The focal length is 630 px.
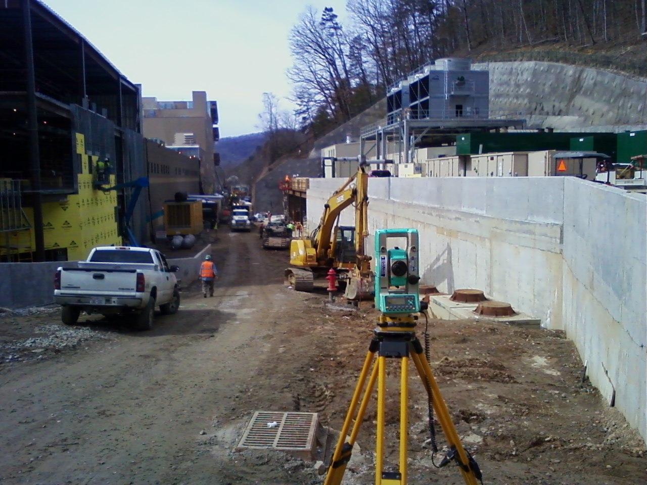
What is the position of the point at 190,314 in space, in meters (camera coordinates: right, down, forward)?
(-3.67, 2.00, 17.22)

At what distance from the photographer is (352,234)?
2659cm

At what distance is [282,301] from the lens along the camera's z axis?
21344 mm

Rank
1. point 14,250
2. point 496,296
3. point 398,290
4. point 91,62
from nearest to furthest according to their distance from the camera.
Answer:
1. point 398,290
2. point 496,296
3. point 14,250
4. point 91,62

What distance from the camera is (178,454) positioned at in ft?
21.6

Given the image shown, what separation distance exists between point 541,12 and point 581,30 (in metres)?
8.71

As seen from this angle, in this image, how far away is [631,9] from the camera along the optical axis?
61938 millimetres

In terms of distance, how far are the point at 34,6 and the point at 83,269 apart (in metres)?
15.7

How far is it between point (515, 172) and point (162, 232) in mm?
31142

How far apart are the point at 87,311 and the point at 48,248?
1403cm

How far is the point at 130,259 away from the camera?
1567 centimetres

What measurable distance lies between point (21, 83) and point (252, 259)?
54.0ft

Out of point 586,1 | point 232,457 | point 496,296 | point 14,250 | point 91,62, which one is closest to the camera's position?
point 232,457

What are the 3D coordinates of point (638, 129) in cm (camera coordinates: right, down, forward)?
(2092, -753, 4150)

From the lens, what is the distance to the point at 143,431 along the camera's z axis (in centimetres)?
727

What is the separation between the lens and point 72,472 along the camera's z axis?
6.12 metres

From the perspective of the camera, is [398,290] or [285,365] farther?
[285,365]

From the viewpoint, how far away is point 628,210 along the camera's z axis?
6.70 meters

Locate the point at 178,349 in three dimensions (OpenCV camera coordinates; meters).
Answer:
(-2.76, 2.05, 11.92)

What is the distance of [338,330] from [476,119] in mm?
43524

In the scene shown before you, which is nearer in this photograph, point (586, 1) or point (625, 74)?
point (625, 74)

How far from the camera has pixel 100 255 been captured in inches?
611

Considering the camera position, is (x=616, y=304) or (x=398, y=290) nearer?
(x=398, y=290)
